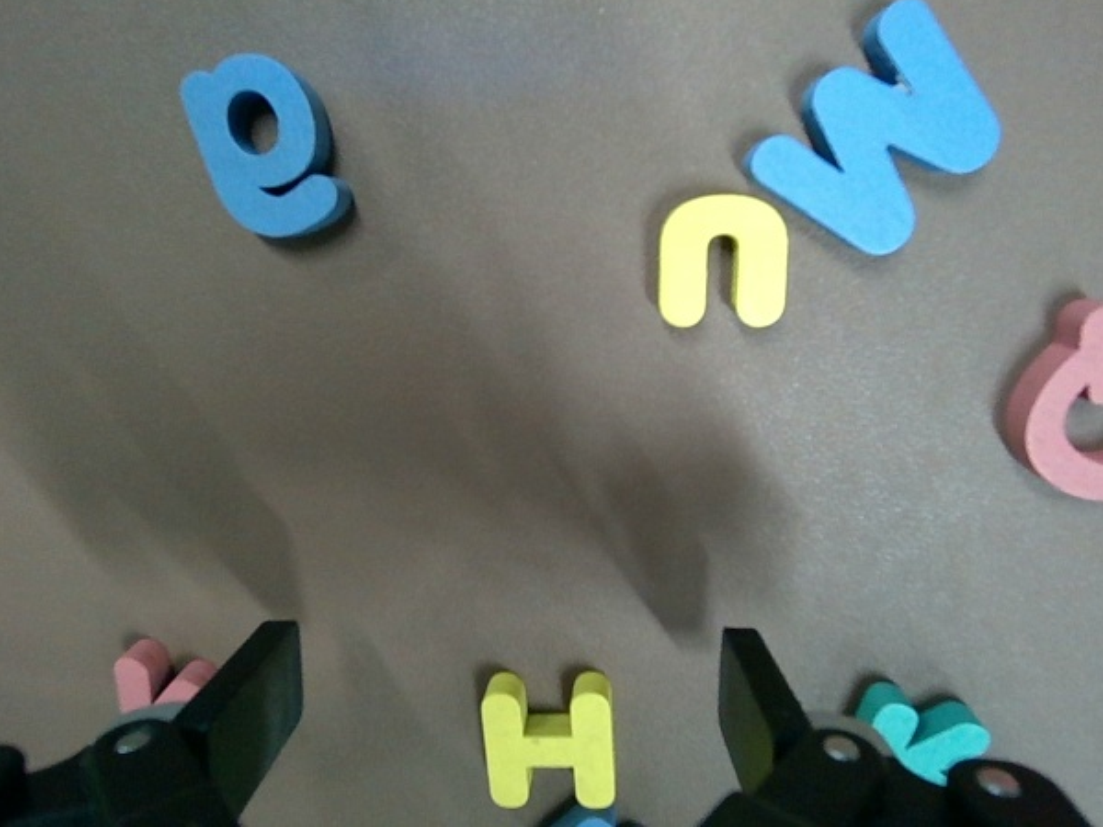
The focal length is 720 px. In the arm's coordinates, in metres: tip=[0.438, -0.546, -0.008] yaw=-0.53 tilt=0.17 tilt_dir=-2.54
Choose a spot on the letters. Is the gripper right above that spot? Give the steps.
Letters: pixel (548, 737)
Where the gripper would land: (513, 660)
Gap right in the image ≈ 0.009 m
Gap up in the image ≈ -0.015 m
Image right, in the arm's axes = (cos(yaw), sin(yaw)) = (cos(-0.53), sin(-0.53)) = (0.863, -0.506)
Image up, in the arm's axes = (-sin(yaw), cos(yaw)) = (0.506, 0.863)
Move = gap right × image right + gap up × image up = 0.009 × (0.863, -0.506) + (-0.015) × (0.506, 0.863) = (0.000, -0.017) m
Goal = tip + move = (0.438, -0.546) + (0.000, -0.017) = (0.438, -0.563) m
Length of the move = √(0.000² + (-0.017)²) = 0.017 m
Lined up (within 0.02 m)? 0.017 < 0.02, so yes
